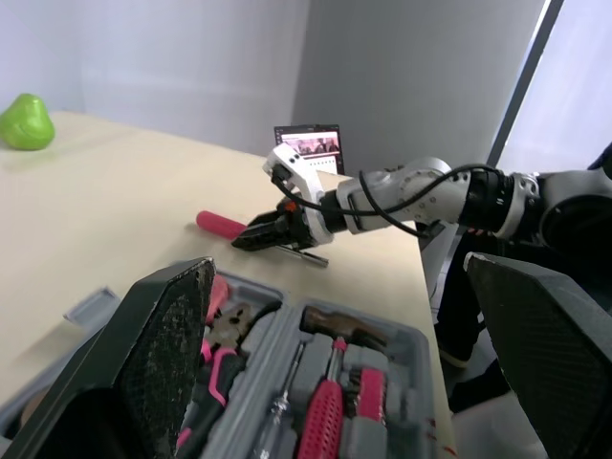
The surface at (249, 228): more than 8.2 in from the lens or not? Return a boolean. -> True
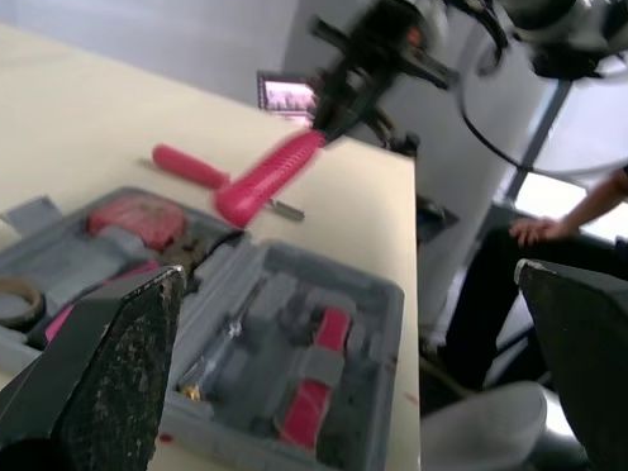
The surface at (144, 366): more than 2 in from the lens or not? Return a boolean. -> True
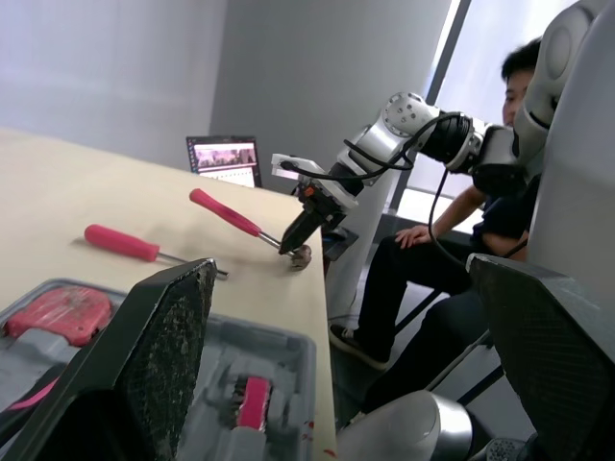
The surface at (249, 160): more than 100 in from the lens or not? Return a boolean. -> False
